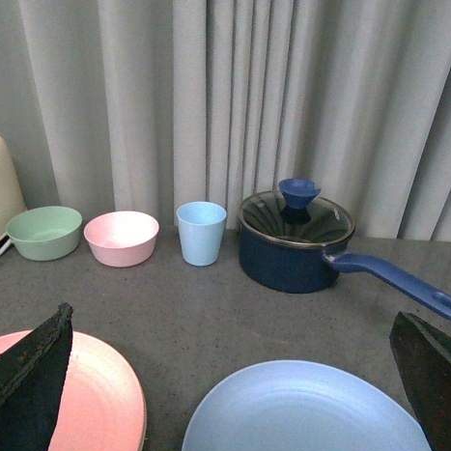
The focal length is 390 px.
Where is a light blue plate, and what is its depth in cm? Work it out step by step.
Location: (308, 416)
Endpoints: (194, 411), (406, 411)
Span in pixels = 406 − 194 = 212 px
True span ≈ 19.4 cm
Depth = focal length × true span ÷ span in pixels = 390 × 19.4 ÷ 212 = 35.7 cm
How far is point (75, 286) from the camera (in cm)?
55.1
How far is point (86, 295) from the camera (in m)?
0.53
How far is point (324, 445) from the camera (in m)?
0.35
